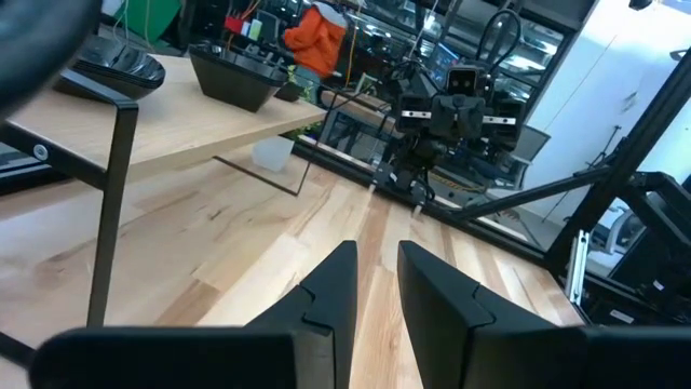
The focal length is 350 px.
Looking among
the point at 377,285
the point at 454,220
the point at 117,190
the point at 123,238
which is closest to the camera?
the point at 117,190

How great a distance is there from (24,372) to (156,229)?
0.572 ft

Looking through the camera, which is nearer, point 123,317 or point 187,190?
point 123,317

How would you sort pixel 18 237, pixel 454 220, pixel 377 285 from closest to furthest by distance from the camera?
1. pixel 18 237
2. pixel 377 285
3. pixel 454 220

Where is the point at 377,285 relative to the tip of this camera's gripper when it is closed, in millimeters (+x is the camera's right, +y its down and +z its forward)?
(27, 90, 327)

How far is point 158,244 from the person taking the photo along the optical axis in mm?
345

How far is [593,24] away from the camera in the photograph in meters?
3.628

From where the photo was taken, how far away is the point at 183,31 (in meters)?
4.541

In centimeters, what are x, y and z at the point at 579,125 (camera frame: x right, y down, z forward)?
(259.9, -80.9, 389.2)

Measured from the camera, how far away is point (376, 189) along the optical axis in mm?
760

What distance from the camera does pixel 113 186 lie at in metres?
0.161

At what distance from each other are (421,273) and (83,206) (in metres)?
0.391

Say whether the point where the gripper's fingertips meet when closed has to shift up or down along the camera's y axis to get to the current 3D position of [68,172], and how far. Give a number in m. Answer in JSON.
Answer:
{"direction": "up", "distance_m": 0.031}

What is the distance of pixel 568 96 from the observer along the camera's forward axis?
384.1 centimetres

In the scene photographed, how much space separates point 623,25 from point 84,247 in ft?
15.876

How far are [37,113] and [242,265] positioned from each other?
0.230 meters

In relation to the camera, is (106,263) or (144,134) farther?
(144,134)

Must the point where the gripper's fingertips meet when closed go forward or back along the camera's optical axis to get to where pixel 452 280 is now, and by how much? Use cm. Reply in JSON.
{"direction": "back", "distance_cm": 3.2}

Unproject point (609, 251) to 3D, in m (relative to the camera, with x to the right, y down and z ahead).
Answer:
(2.331, 0.475, 3.083)

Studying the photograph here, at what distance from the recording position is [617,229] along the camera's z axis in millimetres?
3052

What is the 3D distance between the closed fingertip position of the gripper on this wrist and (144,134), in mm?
171

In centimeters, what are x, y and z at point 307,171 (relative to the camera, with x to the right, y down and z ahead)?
(-8.2, -5.4, 70.7)

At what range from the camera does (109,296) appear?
27.1 cm

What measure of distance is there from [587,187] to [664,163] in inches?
116.26

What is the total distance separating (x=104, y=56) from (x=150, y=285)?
0.182 meters

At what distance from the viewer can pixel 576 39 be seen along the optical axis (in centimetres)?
371.3

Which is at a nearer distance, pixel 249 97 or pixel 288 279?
pixel 249 97
